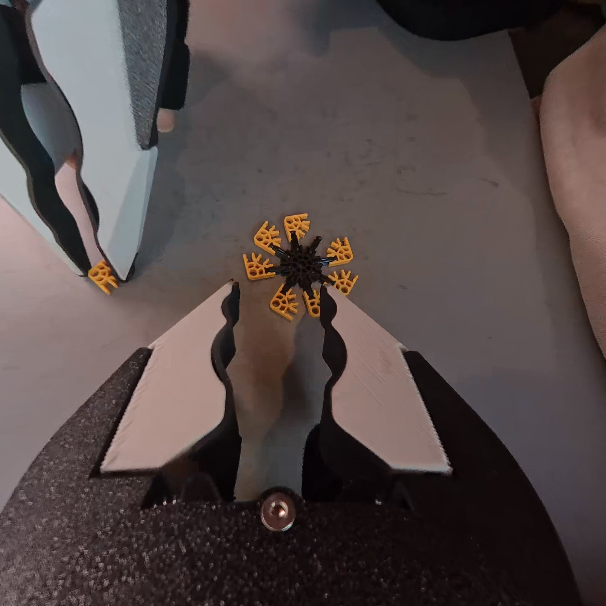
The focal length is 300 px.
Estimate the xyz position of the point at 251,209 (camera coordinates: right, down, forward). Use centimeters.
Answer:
(-3.0, -5.3, 17.5)

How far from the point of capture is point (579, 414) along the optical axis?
0.172 meters

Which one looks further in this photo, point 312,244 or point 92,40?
point 312,244

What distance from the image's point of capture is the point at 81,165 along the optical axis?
4.22 inches

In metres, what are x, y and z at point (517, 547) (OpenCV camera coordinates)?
(0.036, 0.042, 0.052)

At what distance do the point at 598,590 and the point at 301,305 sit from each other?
19.4cm

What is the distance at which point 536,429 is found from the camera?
16.5 cm

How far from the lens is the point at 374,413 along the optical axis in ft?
0.243

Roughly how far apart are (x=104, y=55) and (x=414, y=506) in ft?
0.468

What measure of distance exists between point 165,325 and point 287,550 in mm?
123

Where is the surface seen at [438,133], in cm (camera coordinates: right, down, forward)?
(9.1, -11.4, 22.0)

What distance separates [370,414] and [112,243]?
0.122 metres

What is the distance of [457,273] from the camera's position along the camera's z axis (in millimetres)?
187

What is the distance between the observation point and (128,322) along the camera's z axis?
0.142 meters

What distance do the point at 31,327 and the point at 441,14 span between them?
332 mm

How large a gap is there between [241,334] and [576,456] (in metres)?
0.186

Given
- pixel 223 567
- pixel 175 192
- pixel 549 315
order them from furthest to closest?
pixel 549 315 > pixel 175 192 > pixel 223 567

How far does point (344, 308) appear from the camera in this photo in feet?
0.380

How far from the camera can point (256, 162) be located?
0.610 ft

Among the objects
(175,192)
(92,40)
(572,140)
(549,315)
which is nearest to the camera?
(92,40)

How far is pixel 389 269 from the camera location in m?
0.180

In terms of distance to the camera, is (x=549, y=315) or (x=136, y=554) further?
(x=549, y=315)
